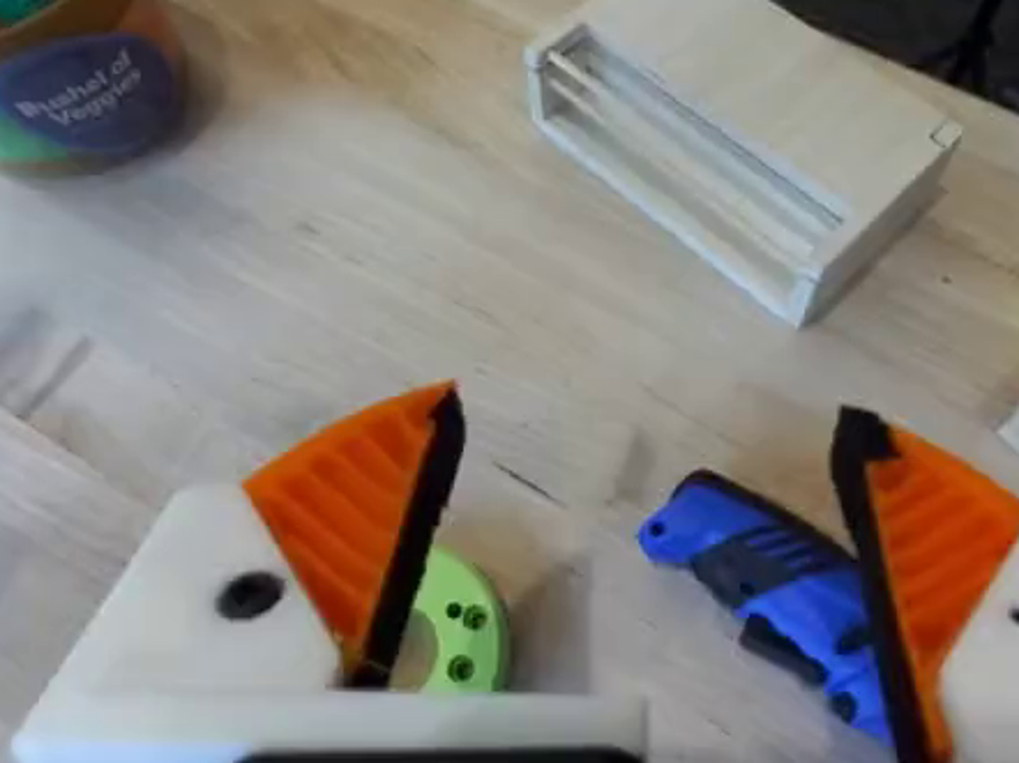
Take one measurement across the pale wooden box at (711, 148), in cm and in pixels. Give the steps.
Real span ≈ 12.1 cm
Edges: (655, 221), (806, 26)
Apparent span = √((806 − 655)² + (221 − 26)²) = 247 px
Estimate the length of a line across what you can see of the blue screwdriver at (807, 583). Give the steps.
Real span ≈ 5.1 cm
Edges: (755, 652), (836, 545)
Apparent span = √((836 − 755)² + (652 − 545)²) = 134 px
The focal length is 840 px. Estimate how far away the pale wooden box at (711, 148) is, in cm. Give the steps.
Depth = focal length × real span / apparent span = 840 × 12.1 / 247 = 41.1 cm
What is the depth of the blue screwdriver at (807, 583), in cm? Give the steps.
Depth = focal length × real span / apparent span = 840 × 5.1 / 134 = 32.0 cm
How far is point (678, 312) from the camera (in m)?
0.407
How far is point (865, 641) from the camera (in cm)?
30.4
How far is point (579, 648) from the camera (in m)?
0.339
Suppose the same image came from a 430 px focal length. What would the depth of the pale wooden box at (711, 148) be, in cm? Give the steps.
Depth = focal length × real span / apparent span = 430 × 12.1 / 247 = 21.1 cm
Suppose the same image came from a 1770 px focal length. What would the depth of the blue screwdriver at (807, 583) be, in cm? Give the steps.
Depth = focal length × real span / apparent span = 1770 × 5.1 / 134 = 67.4 cm
